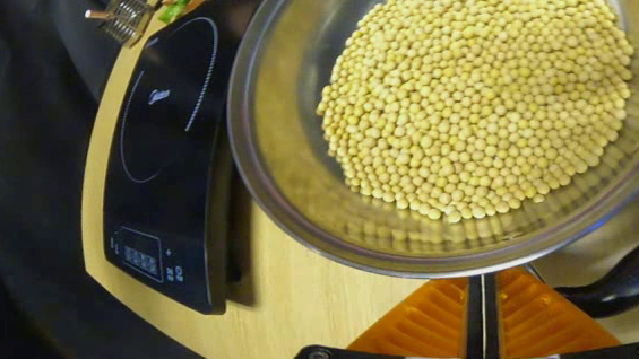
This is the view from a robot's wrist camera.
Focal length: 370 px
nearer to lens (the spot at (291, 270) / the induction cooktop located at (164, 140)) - the spot at (291, 270)
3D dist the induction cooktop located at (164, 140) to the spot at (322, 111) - 17 cm
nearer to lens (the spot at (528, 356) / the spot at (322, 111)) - the spot at (528, 356)
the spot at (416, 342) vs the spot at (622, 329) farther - the spot at (622, 329)
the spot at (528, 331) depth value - 8 cm
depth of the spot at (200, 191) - 27 cm
